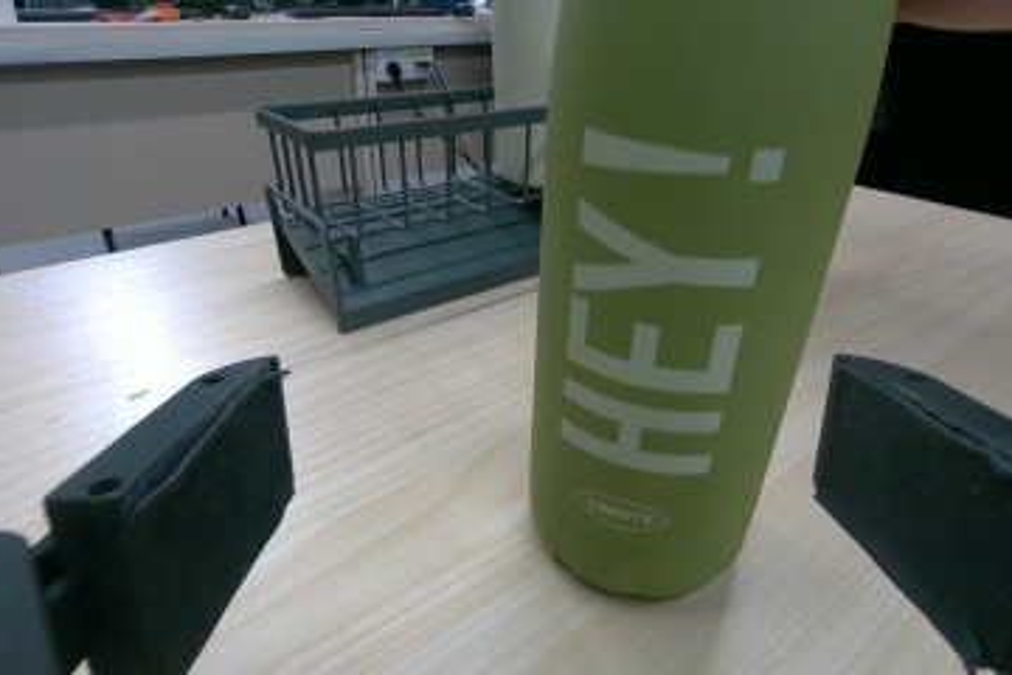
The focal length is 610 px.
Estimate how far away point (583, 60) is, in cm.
11.8
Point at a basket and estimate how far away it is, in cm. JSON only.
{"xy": [394, 260], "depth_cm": 35.4}
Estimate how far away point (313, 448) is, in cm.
24.1
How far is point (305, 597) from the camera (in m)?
0.180
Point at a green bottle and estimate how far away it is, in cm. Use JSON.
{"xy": [715, 91], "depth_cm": 10.7}
